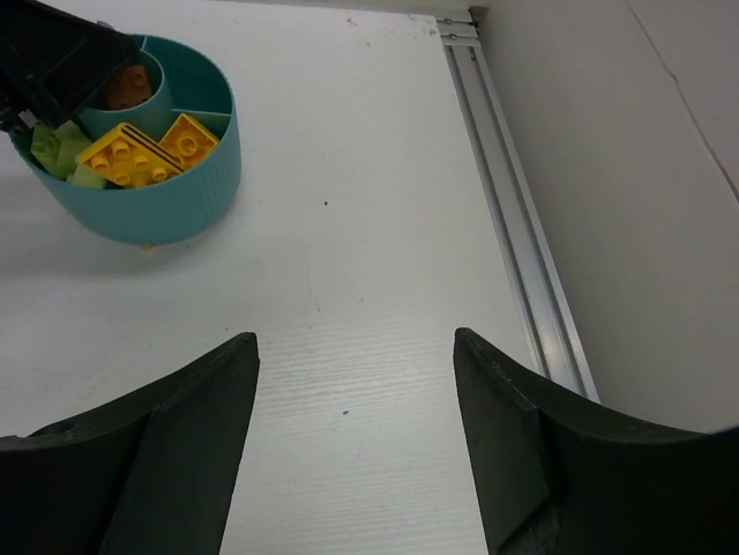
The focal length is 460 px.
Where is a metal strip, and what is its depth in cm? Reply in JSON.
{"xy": [558, 355], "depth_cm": 40.9}
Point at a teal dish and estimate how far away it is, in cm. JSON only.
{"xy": [170, 211], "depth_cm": 32.8}
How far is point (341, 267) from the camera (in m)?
0.401
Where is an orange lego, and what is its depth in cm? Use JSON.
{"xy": [188, 139], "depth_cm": 32.3}
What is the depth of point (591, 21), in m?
0.429
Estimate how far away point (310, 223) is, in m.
0.415
